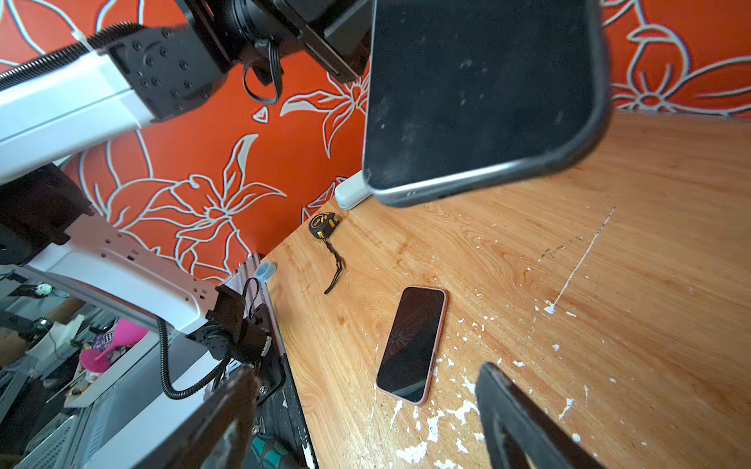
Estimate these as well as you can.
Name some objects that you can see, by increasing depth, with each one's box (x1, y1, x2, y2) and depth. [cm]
1. smartphone: [376, 286, 447, 406], 35.5 cm
2. black tape measure: [309, 212, 344, 294], 63.3 cm
3. white plastic object: [334, 170, 372, 210], 64.7 cm
4. white plastic object: [255, 261, 276, 283], 67.6 cm
5. bright pink object: [79, 319, 148, 373], 72.4 cm

